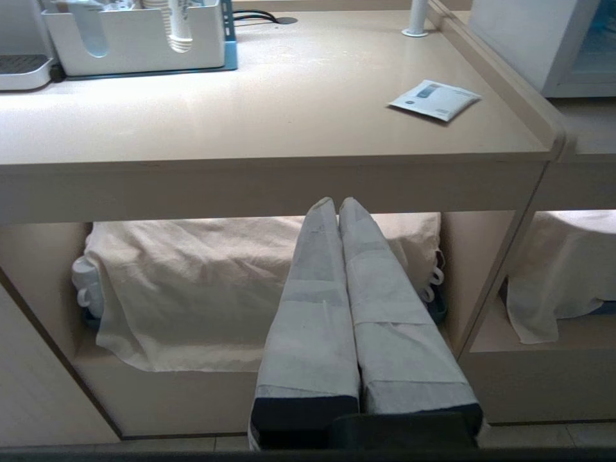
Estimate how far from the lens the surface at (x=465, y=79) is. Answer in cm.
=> 71.5 cm
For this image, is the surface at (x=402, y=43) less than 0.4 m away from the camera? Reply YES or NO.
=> NO
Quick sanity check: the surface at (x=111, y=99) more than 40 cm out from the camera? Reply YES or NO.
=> YES
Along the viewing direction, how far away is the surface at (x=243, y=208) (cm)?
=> 57.8 cm
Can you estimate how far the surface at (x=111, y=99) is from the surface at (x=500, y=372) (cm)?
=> 95.5 cm
